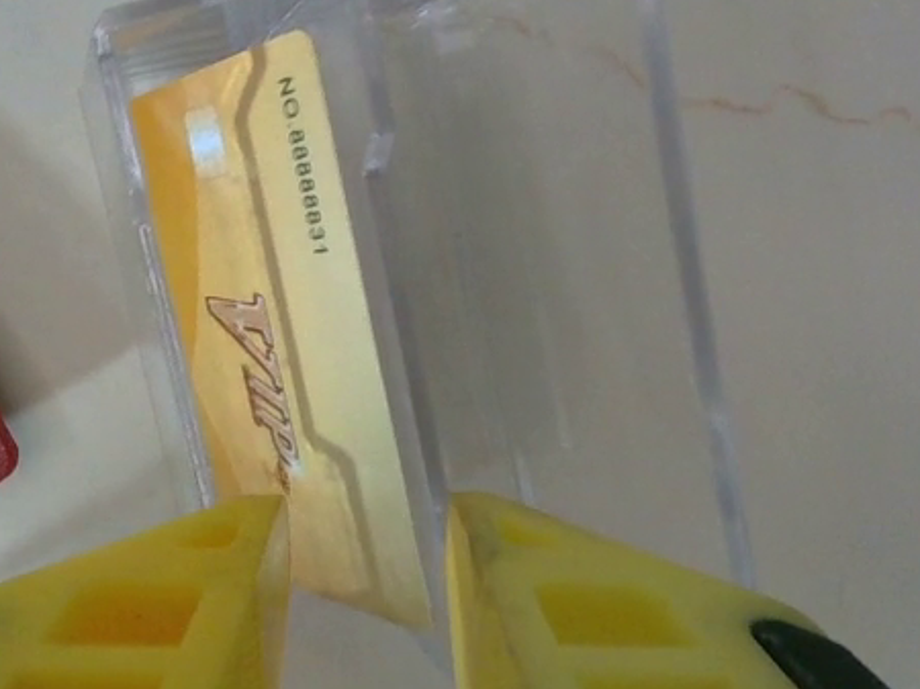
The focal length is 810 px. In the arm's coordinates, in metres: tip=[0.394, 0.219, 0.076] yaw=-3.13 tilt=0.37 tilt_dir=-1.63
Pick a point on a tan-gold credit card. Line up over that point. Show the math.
Tan-gold credit card: pixel (268, 309)
Where the gripper would land: (367, 502)
Error right in the image ≈ -0.014 m
Error up in the image ≈ 0.023 m
Image right, in the arm's axes = (cos(yaw), sin(yaw)) = (cos(-3.13), sin(-3.13)) = (-1.000, -0.012)
Image up, in the arm's axes = (-sin(yaw), cos(yaw)) = (0.012, -1.000)
Move = error right × image right + error up × image up = -0.014 × (-1.000, -0.012) + 0.023 × (0.012, -1.000) = (0.014, -0.023) m
Target = tip + move = (0.394, 0.219) + (0.014, -0.023) = (0.408, 0.196) m
Length of the move = √(0.014² + (-0.023)²) = 0.027 m
Already lined up (within 0.02 m)? 0.027 ≥ 0.02, so no
